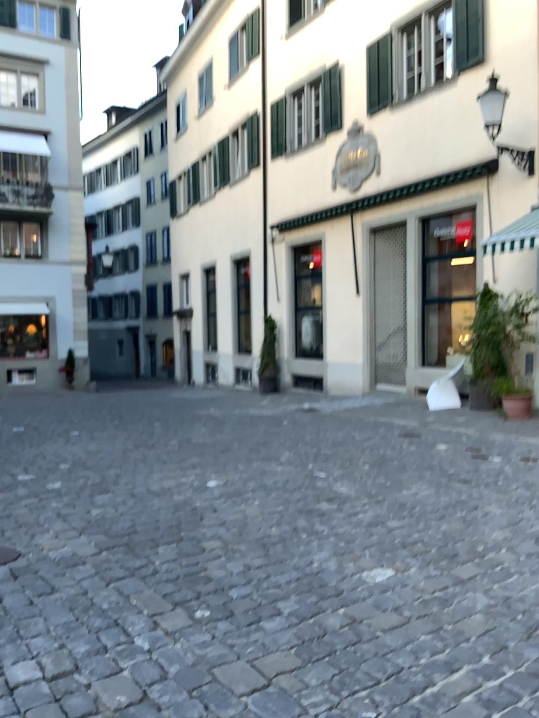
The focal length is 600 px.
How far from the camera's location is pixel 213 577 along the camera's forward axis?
3.14m

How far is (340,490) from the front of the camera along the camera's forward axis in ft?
15.7

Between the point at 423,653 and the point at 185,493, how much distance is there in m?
2.62

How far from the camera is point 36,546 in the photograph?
357cm

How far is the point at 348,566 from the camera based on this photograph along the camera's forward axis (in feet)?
10.8

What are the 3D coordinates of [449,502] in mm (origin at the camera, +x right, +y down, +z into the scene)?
(1335, 1115, 4461)

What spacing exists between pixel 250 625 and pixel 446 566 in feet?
4.08

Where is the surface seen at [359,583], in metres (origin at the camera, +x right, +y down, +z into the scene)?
(0.46, 1.18, 3.08)

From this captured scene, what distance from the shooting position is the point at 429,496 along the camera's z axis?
460cm

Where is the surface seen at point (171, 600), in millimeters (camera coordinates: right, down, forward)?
(-462, 1186, 2877)

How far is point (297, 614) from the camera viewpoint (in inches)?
108

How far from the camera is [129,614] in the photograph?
8.96ft

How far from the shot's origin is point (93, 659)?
2357mm

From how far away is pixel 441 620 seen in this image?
8.88 feet
